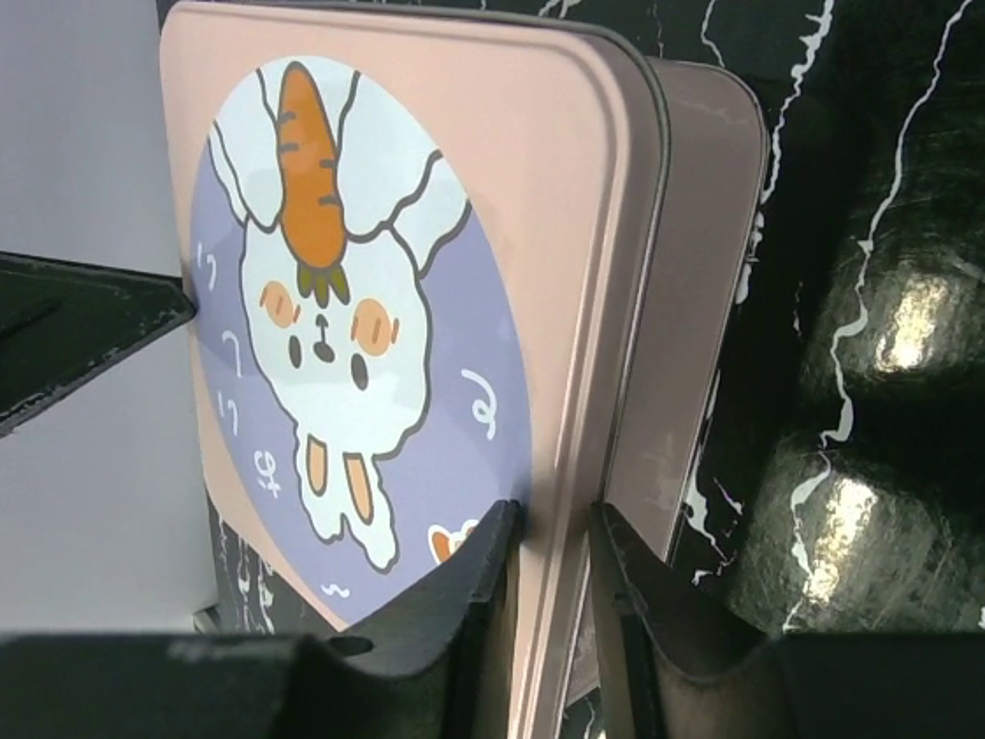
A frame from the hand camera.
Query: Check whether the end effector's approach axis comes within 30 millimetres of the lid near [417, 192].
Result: no
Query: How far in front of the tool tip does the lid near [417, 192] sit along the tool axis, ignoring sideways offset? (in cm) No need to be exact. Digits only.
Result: 5
